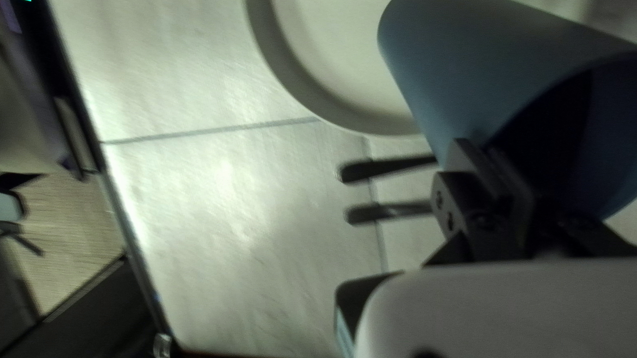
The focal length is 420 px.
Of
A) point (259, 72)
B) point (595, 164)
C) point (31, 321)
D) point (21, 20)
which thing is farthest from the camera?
point (31, 321)

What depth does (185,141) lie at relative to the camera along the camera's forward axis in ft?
1.439

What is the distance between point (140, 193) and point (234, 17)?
0.794ft

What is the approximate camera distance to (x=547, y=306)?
77 mm

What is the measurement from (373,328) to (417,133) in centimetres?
27.1

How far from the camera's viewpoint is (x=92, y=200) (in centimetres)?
182.6

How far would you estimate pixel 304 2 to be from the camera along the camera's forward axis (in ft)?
1.110

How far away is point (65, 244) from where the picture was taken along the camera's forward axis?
2.009m

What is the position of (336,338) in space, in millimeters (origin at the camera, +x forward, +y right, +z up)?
(96, 4, -36)

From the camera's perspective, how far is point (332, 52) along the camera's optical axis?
0.349m

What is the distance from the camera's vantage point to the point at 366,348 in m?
0.076

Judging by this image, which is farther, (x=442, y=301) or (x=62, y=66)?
(x=62, y=66)

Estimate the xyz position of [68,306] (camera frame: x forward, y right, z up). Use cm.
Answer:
(141.0, -83.8, -42.8)

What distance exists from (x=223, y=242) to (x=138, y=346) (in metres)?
0.931

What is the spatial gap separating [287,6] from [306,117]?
9.6 centimetres

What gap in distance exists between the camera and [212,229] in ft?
1.569

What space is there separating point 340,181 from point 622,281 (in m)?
0.319

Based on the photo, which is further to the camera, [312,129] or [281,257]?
[281,257]

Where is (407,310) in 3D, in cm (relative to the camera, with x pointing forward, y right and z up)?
(7.7, 1.6, -2.4)

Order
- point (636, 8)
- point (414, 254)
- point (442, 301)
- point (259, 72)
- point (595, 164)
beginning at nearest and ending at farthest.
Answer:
point (442, 301)
point (414, 254)
point (595, 164)
point (636, 8)
point (259, 72)

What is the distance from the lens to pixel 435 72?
0.580 ft

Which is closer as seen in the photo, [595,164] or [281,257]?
[595,164]

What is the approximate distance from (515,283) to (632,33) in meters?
0.294
